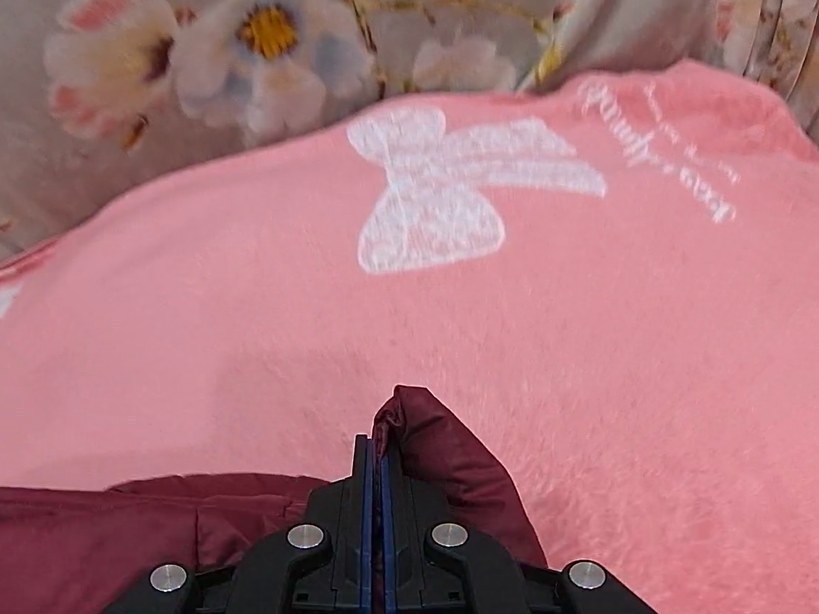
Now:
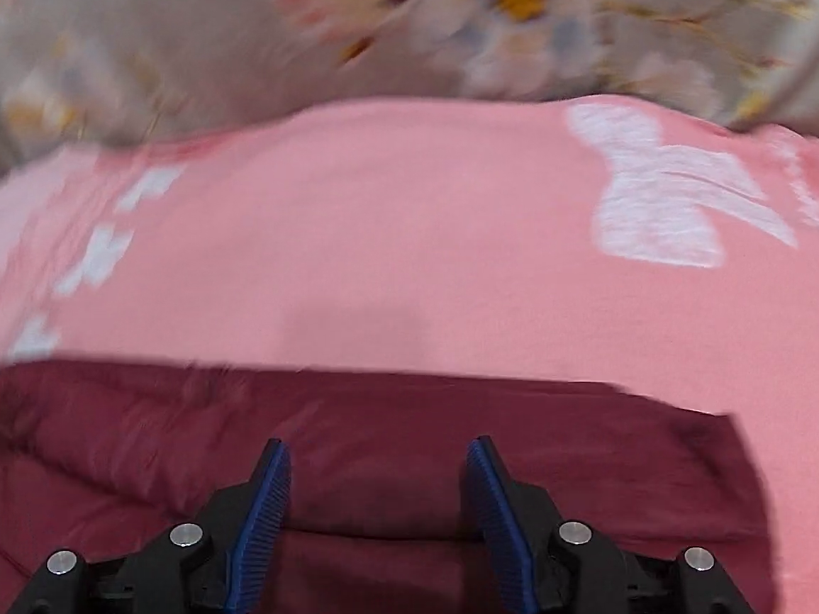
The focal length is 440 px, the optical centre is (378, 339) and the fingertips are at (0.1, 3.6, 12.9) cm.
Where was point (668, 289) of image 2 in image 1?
[433, 293]
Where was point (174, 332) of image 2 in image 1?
[30, 449]
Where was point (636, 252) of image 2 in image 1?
[402, 261]
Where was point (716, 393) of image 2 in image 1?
[490, 398]
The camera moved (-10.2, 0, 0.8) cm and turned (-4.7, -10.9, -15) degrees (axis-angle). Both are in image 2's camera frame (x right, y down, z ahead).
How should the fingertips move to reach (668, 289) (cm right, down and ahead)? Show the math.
In image 1: (433, 293)
Lens distortion: too large to triangulate
Depth ≈ 24.9 cm
Right of the camera ≈ 19.7 cm
Down from the camera ≈ -3.4 cm
Offset = (right, down, depth) − fingertips = (19.7, -3.4, 24.9) − (0.1, 3.6, 12.9) = (19.6, -7.0, 12.0) cm
Between the fingers? no
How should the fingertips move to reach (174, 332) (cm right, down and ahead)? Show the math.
In image 1: (30, 449)
Lens distortion: too large to triangulate
Depth ≈ 32.3 cm
Right of the camera ≈ -16.2 cm
Down from the camera ≈ -0.5 cm
Offset = (right, down, depth) − fingertips = (-16.2, -0.5, 32.3) − (0.1, 3.6, 12.9) = (-16.3, -4.1, 19.4) cm
Between the fingers? no
